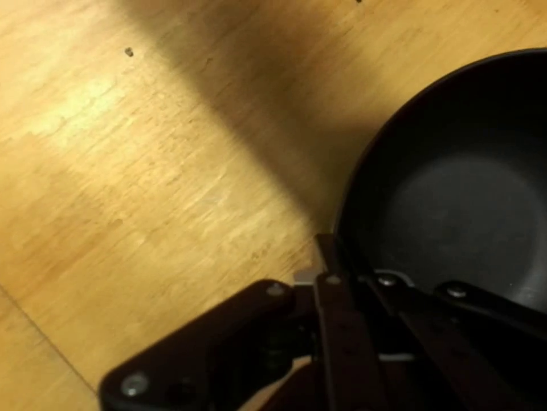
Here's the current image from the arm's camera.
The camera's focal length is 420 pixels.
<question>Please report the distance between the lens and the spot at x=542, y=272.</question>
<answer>~9.6 inches</answer>
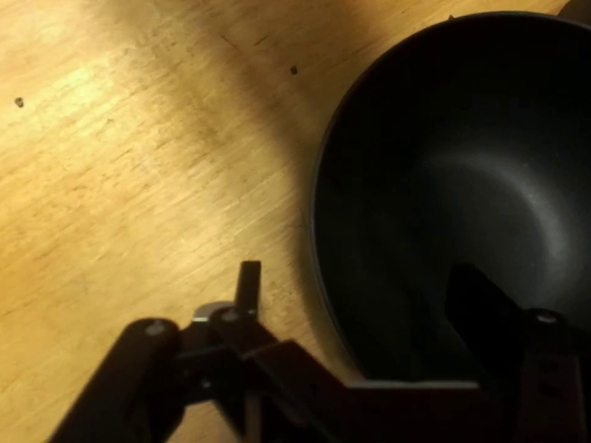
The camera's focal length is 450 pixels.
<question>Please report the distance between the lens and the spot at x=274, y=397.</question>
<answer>~3.6 inches</answer>
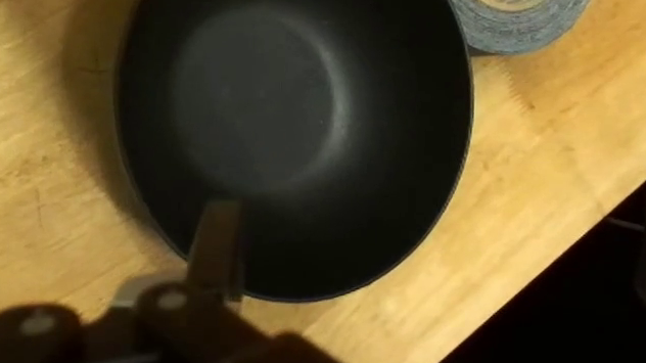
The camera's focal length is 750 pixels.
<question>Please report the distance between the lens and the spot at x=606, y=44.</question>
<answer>~18.6 inches</answer>
